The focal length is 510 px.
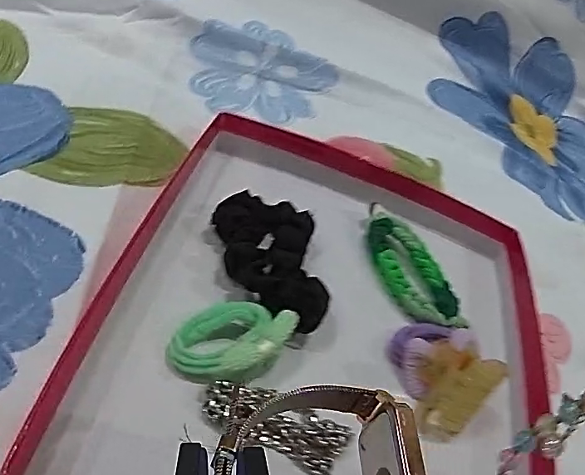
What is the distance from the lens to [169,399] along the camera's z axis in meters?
0.191

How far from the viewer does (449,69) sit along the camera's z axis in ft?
1.583

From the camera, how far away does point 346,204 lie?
1.051ft

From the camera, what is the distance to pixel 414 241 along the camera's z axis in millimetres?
301

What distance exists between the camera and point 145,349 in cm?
20.2

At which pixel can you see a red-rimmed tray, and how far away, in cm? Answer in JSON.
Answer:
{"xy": [520, 286], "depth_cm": 29.8}

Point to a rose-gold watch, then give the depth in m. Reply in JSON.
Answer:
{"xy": [391, 465], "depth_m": 0.120}

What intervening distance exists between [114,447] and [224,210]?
0.437ft

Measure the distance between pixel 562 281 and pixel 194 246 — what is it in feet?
0.912

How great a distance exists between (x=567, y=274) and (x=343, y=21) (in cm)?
28.5

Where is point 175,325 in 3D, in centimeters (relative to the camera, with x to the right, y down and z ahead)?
(-5.1, 3.8, 21.6)

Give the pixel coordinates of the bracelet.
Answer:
(546,441)

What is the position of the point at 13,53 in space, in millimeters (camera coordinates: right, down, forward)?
(-176, -131, 289)

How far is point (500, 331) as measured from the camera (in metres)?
0.289

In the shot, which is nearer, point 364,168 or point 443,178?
point 364,168

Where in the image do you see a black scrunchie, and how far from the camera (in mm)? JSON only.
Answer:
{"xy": [267, 258], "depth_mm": 244}

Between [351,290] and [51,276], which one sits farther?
[351,290]

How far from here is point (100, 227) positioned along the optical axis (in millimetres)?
234

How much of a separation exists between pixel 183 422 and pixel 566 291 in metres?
0.303

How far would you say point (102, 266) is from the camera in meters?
0.220

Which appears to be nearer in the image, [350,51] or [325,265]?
[325,265]
